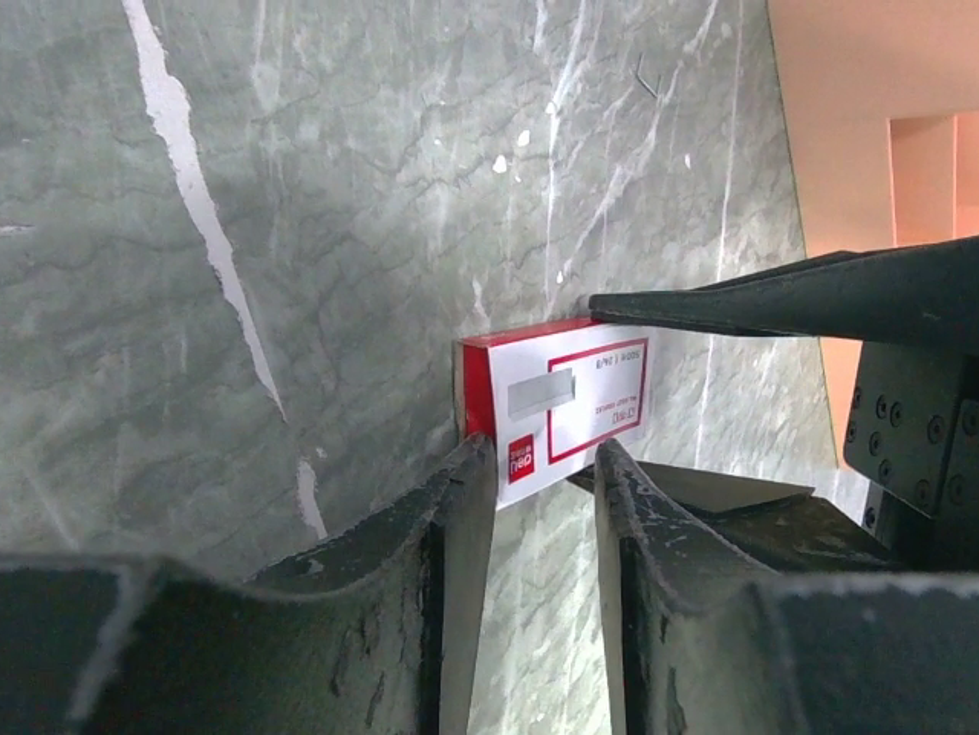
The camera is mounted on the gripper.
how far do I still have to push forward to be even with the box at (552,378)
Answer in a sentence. The axial distance from the jaws to the box is 2.0 cm.
